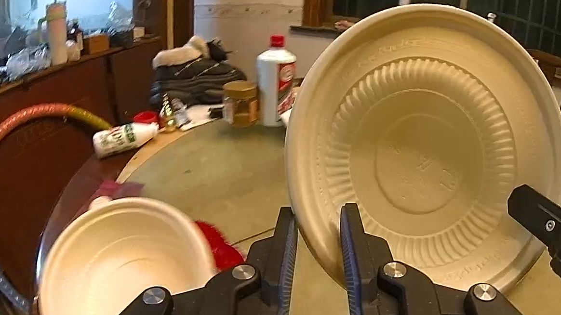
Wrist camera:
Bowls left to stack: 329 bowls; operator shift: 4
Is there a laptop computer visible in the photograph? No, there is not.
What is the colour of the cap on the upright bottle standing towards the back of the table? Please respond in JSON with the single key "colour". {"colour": "red"}
How wide does the hand have to open to take the object at (240, 103)? Roughly 7.4 cm
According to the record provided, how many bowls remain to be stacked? 329 bowls
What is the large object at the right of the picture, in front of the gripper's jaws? A disposable bowl
